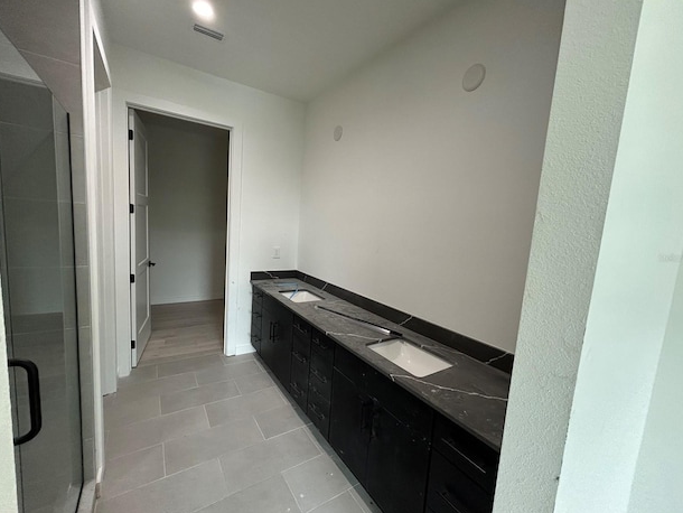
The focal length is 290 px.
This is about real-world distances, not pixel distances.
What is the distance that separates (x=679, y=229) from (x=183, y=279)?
552 centimetres

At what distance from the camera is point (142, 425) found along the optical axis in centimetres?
208

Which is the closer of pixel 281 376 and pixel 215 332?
pixel 281 376

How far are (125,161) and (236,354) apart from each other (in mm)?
2125

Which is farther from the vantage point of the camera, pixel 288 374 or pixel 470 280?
pixel 288 374

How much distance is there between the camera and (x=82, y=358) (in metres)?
1.44

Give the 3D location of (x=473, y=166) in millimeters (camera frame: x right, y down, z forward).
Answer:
(737, -505, 1647)

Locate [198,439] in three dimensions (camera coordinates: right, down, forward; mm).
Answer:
(-956, 1226, 1974)

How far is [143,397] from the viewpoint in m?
2.39

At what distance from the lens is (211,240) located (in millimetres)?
5167

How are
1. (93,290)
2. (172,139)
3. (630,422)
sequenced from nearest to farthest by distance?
(630,422) < (93,290) < (172,139)

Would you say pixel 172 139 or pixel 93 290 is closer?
pixel 93 290

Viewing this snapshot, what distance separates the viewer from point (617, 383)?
633 millimetres

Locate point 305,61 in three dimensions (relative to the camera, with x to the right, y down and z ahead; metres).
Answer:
(-0.30, -1.60, 2.41)

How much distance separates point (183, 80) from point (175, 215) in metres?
2.67

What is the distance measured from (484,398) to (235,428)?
1716 millimetres

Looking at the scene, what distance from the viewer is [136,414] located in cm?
218

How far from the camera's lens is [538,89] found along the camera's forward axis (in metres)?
1.37

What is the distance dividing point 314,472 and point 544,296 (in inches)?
71.0

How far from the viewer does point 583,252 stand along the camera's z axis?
52 cm

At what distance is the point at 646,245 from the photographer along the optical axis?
60 centimetres

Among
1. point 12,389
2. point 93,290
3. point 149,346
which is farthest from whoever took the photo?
point 149,346

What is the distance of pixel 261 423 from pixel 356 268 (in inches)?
54.7
